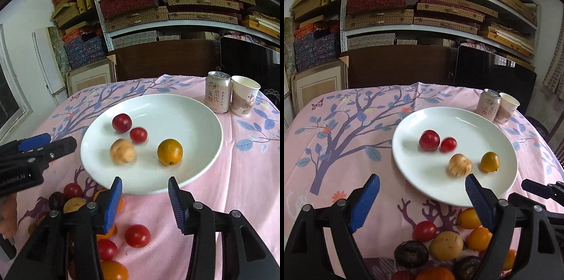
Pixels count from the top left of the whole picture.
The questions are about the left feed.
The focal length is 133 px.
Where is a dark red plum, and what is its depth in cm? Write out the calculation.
Position in the image: (122, 123)
Opposite edges: (113, 128), (130, 117)
Size in pixels = sqrt((130 - 113)**2 + (128 - 117)**2) = 20 px
Actual size ~ 3.9 cm
Depth = focal length * actual size / size in pixels = 133 * 3.9 / 20 = 25.9 cm
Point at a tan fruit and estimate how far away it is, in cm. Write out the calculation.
Position in the image: (122, 151)
Opposite edges: (110, 156), (134, 147)
Size in pixels = sqrt((134 - 110)**2 + (156 - 147)**2) = 26 px
Actual size ~ 3.9 cm
Depth = focal length * actual size / size in pixels = 133 * 3.9 / 26 = 19.9 cm
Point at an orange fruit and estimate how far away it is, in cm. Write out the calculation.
Position in the image: (169, 152)
Opposite edges: (170, 138), (170, 165)
Size in pixels = 165 - 138 = 27 px
Actual size ~ 3.7 cm
Depth = focal length * actual size / size in pixels = 133 * 3.7 / 27 = 18.2 cm
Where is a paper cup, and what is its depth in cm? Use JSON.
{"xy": [244, 96], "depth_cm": 20.8}
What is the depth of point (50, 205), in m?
0.163
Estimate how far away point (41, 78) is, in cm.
89.4
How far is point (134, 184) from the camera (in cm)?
18.3
